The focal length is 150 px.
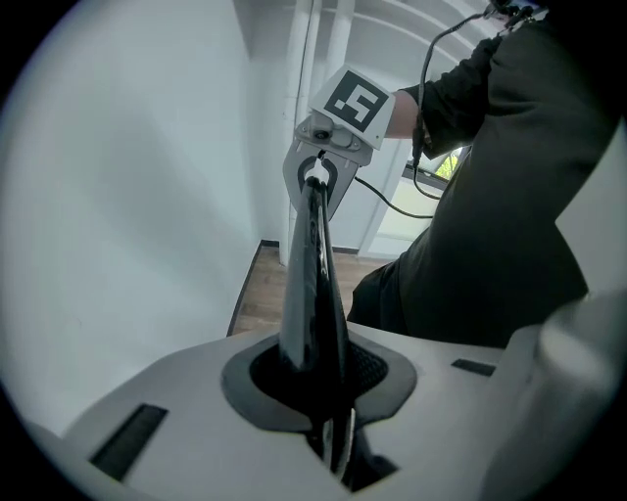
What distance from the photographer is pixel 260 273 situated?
1272 mm

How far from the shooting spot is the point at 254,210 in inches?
47.04

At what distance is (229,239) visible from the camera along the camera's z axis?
836mm

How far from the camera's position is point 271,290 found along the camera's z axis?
3.859 ft

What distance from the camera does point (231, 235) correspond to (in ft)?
2.81

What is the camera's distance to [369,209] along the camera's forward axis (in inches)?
48.77

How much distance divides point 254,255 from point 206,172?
34.51 inches

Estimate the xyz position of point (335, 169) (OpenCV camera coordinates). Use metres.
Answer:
(0.027, -0.108, 0.184)

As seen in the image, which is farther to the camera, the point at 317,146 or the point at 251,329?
the point at 251,329

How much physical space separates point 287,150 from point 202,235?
62.9 cm

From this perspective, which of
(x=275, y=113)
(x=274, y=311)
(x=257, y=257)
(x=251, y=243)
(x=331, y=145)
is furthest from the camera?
(x=257, y=257)

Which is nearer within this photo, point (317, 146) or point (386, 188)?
point (317, 146)

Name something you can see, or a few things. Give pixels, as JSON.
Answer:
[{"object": "folding chair", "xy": [311, 294]}]

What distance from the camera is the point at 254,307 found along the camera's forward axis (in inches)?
41.03

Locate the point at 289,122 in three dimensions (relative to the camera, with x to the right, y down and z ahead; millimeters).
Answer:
(-134, -667, 630)

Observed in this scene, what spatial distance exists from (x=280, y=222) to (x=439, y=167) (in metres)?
2.19

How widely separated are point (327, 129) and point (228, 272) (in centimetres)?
94.6

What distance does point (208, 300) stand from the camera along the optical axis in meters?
0.63
